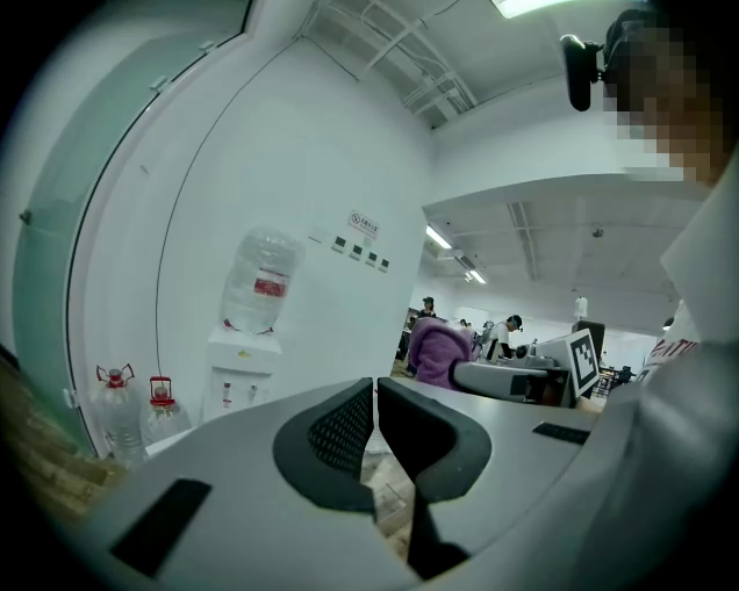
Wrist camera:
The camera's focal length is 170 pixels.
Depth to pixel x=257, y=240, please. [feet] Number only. 2.0
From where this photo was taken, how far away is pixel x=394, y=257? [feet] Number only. 4.4
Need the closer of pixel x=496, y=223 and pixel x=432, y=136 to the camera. pixel x=432, y=136
